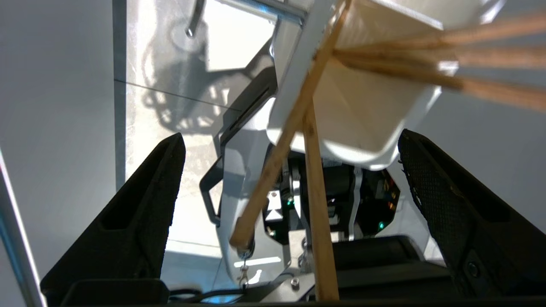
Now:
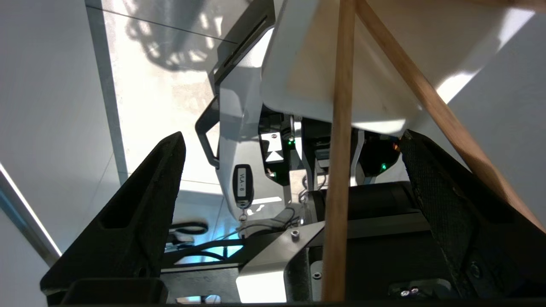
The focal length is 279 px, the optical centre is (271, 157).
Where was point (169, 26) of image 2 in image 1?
[182, 96]
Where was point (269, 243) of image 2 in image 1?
[269, 293]
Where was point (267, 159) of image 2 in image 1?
[266, 218]
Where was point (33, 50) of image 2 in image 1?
[66, 114]
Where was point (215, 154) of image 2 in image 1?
[216, 212]
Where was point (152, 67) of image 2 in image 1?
[163, 131]
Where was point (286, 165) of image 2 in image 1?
[286, 225]
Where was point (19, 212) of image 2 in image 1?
[21, 264]
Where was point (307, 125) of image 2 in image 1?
[305, 183]
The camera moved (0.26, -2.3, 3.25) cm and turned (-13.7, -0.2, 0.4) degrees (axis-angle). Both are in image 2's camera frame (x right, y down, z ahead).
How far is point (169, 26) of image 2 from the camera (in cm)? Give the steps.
In image 1: (182, 96)
Lens distortion: small
Corrected for the turn = (182, 96) rotated by (13.7, 0.2, -0.4) degrees = (175, 22)
Shift in x = 175 − 169 = 6 px, too small to triangulate
Depth ≈ 65.5 cm
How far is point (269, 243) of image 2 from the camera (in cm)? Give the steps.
In image 1: (269, 293)
Lens distortion: small
Corrected for the turn = (269, 293) rotated by (13.7, 0.2, -0.4) degrees = (271, 218)
Shift in y = 218 − 243 = -25 px
Pixels from centre = 218 − 157 = 61 px
Depth = (focal length × move down − pixels from centre × move ahead) / shift = (279 × (-2.3) − 61 × 3.25) / (-25) = (-641.7 − 198.25) / (-25) = -839.95 / (-25) = 33.6 cm
